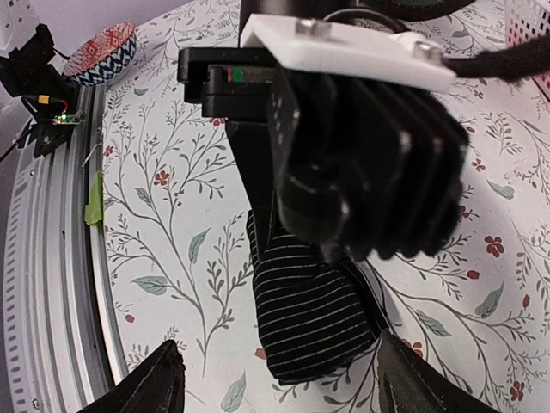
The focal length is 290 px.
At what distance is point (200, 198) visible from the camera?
22.7 cm

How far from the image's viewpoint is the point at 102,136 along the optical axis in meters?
0.294

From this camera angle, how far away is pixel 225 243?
0.673 ft

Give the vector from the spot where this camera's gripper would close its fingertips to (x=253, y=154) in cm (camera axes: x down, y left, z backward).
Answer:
(-7.2, 1.1, -2.1)

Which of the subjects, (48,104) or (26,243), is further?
(48,104)

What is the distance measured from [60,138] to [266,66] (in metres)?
0.340

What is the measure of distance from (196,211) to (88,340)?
0.148 meters

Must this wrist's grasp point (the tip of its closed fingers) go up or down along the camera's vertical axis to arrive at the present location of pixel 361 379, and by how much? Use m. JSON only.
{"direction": "down", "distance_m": 0.051}

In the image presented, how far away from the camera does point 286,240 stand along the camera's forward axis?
14.2 cm

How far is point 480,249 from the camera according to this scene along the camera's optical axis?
0.169 m

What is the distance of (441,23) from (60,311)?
535mm

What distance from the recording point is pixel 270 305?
0.430 ft

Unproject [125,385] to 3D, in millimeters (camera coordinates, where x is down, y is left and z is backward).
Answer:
(48, 40, -61)

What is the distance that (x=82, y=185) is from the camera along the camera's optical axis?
28.0 centimetres

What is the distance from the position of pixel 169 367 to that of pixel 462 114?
28.3 cm

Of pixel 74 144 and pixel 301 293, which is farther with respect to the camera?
pixel 74 144

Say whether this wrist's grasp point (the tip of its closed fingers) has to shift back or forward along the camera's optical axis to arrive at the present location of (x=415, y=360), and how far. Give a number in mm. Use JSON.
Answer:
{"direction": "back", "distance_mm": 22}

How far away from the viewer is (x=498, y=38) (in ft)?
0.886

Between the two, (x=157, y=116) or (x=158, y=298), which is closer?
(x=158, y=298)

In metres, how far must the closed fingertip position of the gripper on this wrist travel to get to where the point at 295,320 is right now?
0.034

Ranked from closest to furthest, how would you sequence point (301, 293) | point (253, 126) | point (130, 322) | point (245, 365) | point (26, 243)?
point (253, 126)
point (301, 293)
point (245, 365)
point (130, 322)
point (26, 243)

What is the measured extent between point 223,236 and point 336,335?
0.113 metres

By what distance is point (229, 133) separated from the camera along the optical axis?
109 millimetres

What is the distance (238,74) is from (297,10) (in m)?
0.041

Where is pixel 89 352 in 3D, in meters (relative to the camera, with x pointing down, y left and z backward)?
(0.122, 0.155, -0.188)

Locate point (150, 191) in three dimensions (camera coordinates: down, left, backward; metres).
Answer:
(-0.011, 0.109, -0.239)

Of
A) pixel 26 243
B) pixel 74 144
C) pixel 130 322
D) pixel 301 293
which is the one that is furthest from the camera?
pixel 74 144
